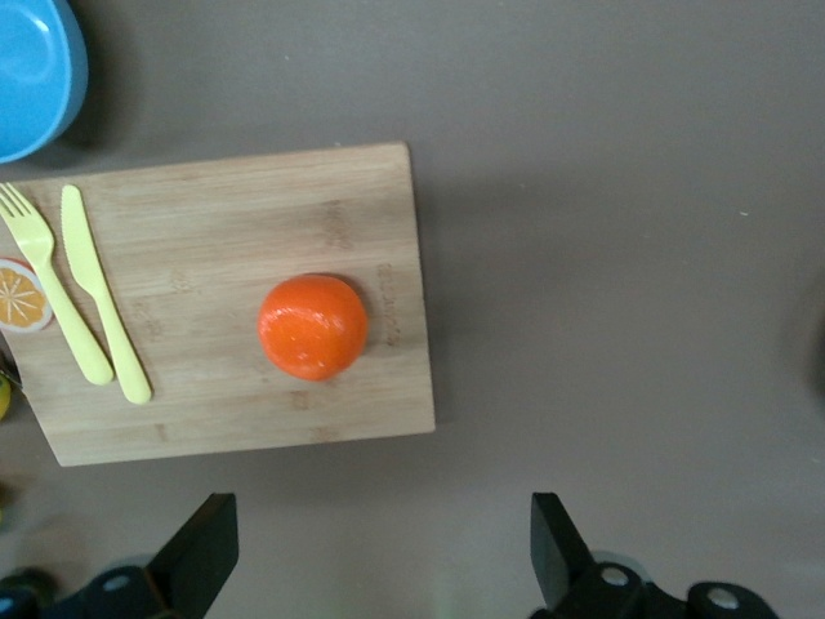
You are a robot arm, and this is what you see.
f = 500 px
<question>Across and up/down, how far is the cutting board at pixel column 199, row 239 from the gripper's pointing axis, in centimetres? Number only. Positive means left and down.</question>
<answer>[+14.6, -9.9]</answer>
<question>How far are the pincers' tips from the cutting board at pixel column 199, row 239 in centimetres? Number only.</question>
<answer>26.9</answer>
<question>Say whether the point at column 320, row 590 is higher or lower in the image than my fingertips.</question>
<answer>lower</answer>
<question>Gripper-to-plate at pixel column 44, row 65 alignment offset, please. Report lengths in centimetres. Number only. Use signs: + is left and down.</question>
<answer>[+22.6, -20.7]</answer>
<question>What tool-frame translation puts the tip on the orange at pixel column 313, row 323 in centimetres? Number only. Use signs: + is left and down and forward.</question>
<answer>[+5.6, -4.3, +16.2]</answer>
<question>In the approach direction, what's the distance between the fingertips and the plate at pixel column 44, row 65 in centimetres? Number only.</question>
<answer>16.9</answer>
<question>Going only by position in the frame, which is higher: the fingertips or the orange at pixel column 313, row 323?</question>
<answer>the orange at pixel column 313, row 323</answer>
